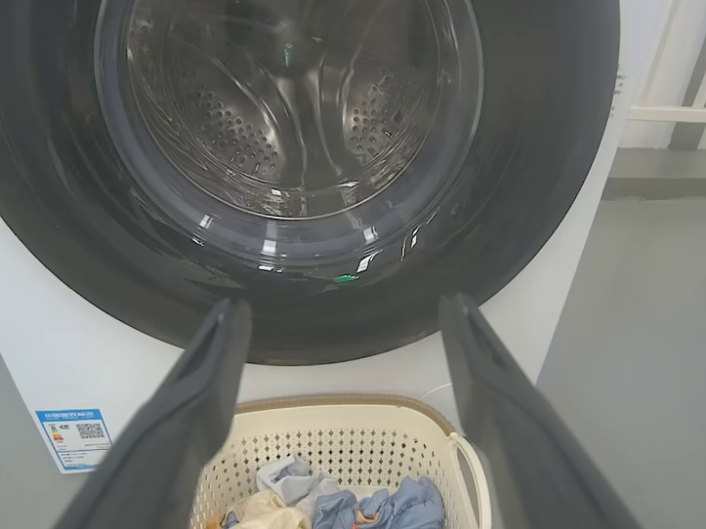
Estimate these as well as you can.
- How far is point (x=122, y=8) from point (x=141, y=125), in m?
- Just about 0.090 m.
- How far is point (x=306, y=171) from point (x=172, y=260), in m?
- Just about 0.142 m.
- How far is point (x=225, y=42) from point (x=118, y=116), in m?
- Just about 0.101 m.
